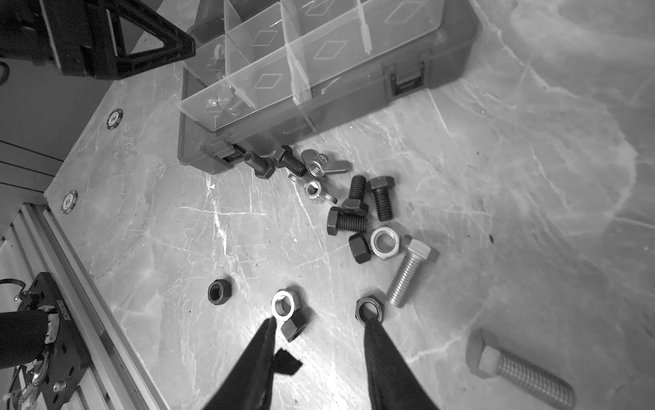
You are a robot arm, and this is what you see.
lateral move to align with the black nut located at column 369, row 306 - 42 millimeters to the right
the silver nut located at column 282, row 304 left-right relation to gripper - left
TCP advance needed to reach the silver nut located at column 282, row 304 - 88 millimeters
